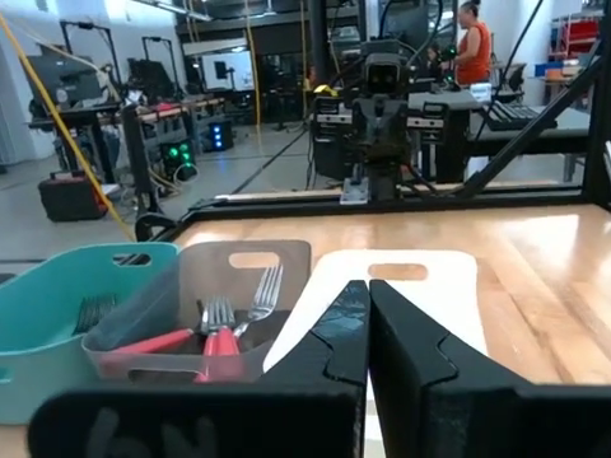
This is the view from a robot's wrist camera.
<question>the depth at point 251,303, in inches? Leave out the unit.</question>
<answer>18.1</answer>
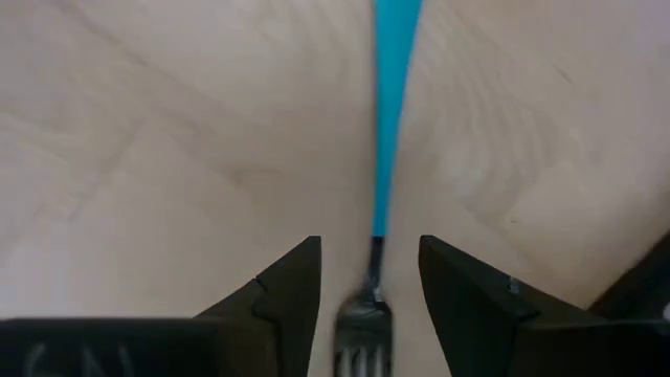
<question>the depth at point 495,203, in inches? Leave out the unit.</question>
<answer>5.1</answer>
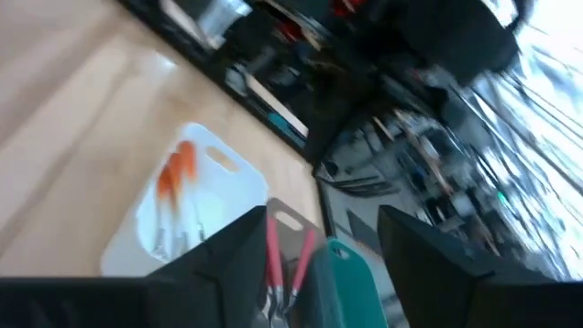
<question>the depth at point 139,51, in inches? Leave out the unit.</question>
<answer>19.3</answer>
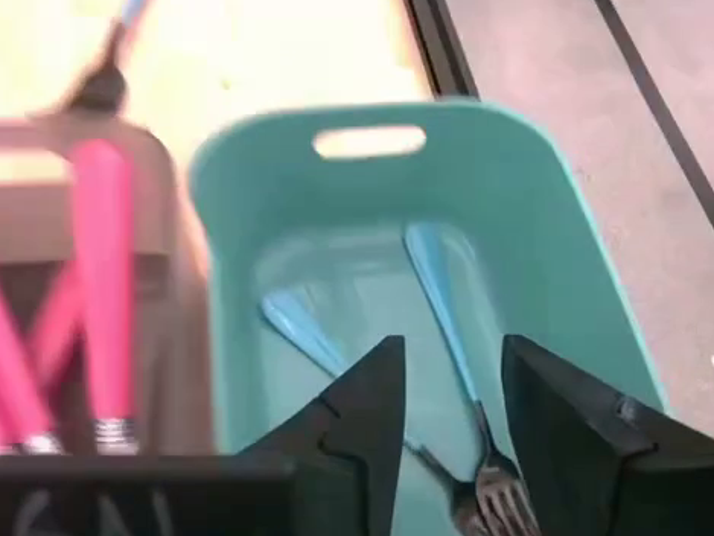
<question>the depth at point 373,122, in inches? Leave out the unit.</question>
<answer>7.7</answer>
